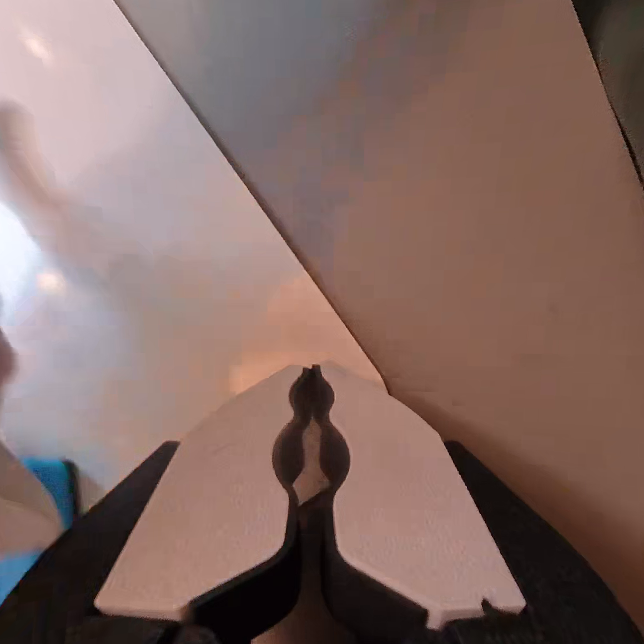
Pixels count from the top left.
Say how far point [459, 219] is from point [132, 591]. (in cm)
14.4 cm
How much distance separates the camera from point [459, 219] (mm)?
159 mm
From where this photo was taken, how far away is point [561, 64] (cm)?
17.3 cm
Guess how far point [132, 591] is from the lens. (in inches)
2.3 in
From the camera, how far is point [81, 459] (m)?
0.151 m
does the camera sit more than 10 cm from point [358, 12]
yes
